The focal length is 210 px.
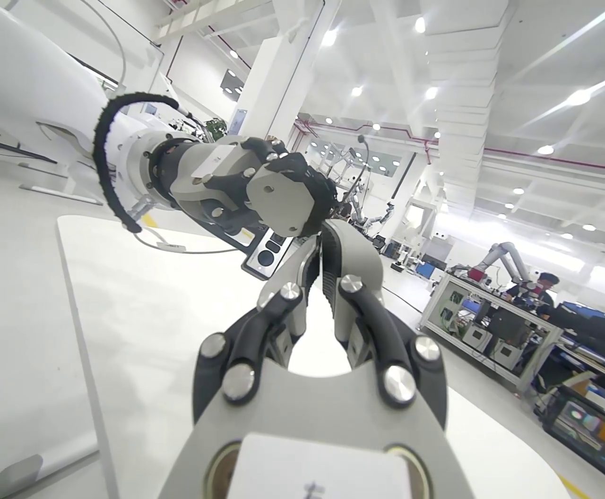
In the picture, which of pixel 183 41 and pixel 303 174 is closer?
pixel 303 174

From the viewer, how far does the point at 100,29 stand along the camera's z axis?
4.820 m

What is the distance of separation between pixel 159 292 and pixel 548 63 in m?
6.129

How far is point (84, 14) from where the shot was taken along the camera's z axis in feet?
14.980

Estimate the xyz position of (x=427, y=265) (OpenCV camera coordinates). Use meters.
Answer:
(3.397, 1.033, 6.671)

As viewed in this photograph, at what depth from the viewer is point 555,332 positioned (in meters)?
2.366

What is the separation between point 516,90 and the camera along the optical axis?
4199 mm

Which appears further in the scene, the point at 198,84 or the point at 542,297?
the point at 198,84

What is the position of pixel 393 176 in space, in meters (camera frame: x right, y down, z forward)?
(2.542, -1.989, 7.287)

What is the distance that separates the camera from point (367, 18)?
14.407 ft

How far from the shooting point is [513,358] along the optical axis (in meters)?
2.514

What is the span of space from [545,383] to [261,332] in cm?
372.9

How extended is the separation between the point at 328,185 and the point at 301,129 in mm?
8334

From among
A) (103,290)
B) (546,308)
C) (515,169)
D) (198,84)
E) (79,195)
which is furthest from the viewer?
(198,84)

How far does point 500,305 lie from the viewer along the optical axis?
9.081ft

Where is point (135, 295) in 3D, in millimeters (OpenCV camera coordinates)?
(-305, 102, 348)

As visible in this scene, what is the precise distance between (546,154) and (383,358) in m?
7.327

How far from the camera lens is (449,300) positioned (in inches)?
117.66

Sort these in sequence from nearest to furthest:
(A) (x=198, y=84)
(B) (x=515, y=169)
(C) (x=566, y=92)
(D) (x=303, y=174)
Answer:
(D) (x=303, y=174), (C) (x=566, y=92), (B) (x=515, y=169), (A) (x=198, y=84)

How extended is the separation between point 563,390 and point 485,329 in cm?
86.4

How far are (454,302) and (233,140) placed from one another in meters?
3.566

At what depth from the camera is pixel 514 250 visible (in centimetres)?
293.7

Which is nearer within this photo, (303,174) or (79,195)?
(303,174)
